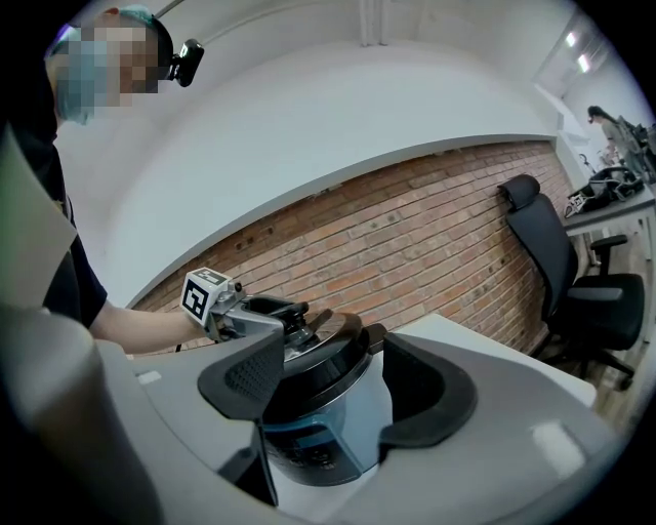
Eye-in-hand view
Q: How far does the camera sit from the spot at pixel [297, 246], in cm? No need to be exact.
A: The spot at pixel [297, 246] sits about 68 cm away.
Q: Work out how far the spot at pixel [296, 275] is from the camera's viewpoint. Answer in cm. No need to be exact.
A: About 67 cm from the camera.
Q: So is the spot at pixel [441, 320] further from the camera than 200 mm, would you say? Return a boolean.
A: true
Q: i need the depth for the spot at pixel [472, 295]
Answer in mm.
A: It's 559 mm away.
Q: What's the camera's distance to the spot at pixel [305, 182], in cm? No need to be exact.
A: Looks like 56 cm.
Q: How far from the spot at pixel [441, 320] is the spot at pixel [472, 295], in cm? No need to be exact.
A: Straight line: 25 cm.
